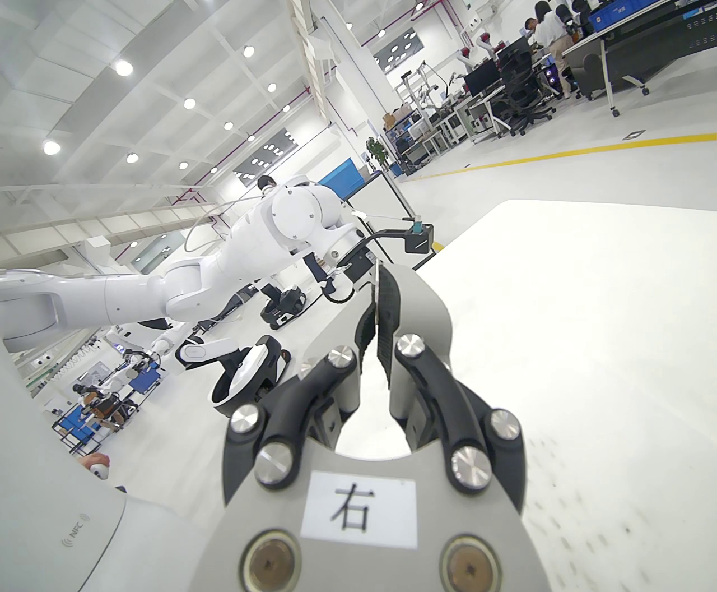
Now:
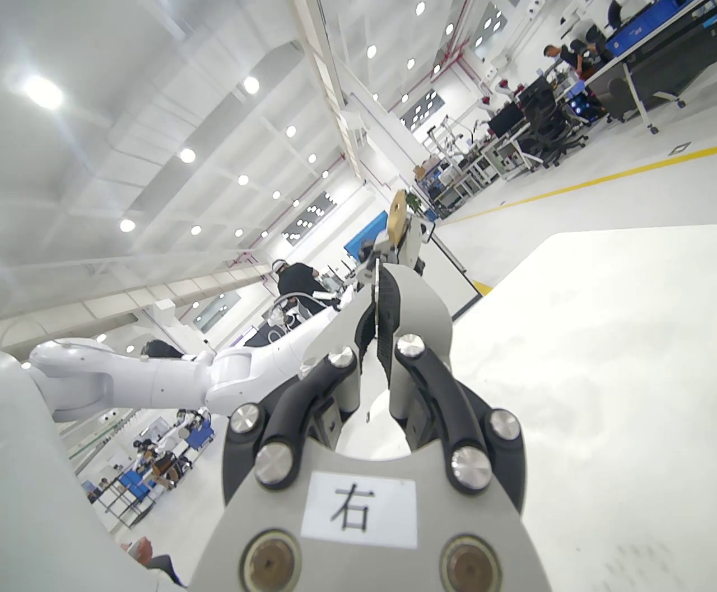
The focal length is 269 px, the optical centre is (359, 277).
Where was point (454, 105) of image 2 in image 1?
[433, 51]
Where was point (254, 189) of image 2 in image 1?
[203, 116]
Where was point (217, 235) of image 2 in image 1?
[157, 167]
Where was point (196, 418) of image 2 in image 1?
[144, 359]
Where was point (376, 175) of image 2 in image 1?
[343, 118]
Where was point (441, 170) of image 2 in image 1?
[412, 122]
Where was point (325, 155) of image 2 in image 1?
[287, 86]
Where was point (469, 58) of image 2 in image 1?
[454, 1]
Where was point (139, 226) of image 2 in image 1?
[66, 150]
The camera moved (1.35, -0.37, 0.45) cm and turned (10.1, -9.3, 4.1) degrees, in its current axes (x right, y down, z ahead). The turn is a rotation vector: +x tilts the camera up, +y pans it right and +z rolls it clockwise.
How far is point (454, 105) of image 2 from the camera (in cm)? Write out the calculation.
In image 1: (433, 51)
Lens distortion: too large to triangulate
Depth ≈ 631.1 cm
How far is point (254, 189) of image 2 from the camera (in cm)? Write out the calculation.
In image 1: (203, 116)
Lens distortion: too large to triangulate
Depth ≈ 598.4 cm
